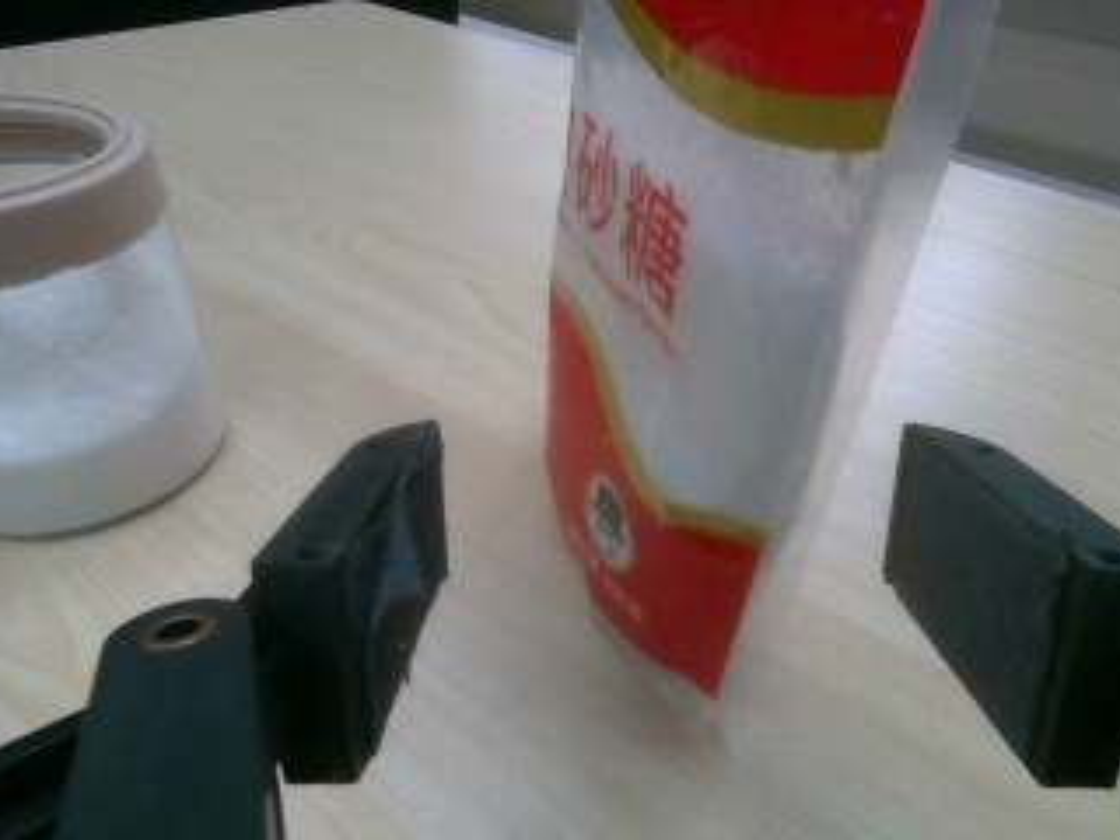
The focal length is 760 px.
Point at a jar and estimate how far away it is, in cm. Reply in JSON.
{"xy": [22, 316], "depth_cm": 16.9}
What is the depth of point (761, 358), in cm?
12.2
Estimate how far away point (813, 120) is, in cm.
9.6
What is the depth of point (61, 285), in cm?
17.1
